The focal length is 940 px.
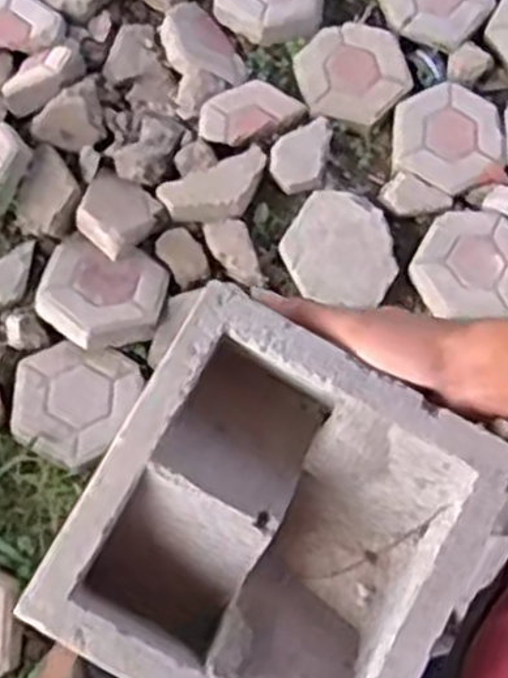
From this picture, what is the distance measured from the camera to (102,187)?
5.282 ft

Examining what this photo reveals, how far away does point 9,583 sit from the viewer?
1.406 m

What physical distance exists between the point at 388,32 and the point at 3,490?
1052mm

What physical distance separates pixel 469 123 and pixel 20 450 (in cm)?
96.0

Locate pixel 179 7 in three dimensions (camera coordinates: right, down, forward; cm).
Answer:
(-13.9, -61.9, 173.3)

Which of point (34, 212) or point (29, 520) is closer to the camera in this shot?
point (29, 520)

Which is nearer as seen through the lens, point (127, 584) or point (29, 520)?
point (127, 584)

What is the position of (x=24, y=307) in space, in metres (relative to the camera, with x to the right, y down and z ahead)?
(-0.373, -0.052, 1.556)

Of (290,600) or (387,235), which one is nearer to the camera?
(290,600)

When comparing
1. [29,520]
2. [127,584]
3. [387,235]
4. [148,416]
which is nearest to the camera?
[148,416]

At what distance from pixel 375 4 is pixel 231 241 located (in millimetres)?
561

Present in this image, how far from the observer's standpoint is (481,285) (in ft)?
5.173

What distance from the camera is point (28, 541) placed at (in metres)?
1.436

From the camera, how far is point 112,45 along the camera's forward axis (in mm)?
1728

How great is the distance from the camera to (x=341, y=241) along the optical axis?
1.599 m

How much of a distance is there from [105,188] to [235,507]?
118.3 cm

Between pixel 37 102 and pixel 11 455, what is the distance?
0.623 metres

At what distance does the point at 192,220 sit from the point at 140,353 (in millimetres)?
250

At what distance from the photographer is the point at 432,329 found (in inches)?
19.83

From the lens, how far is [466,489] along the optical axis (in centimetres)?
51.0

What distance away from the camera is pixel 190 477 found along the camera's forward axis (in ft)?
1.654

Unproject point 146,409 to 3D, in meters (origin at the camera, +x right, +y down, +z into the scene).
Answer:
(-0.056, 0.037, 0.503)

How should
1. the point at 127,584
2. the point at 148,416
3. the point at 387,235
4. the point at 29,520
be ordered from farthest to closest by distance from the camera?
the point at 387,235 > the point at 29,520 > the point at 127,584 > the point at 148,416
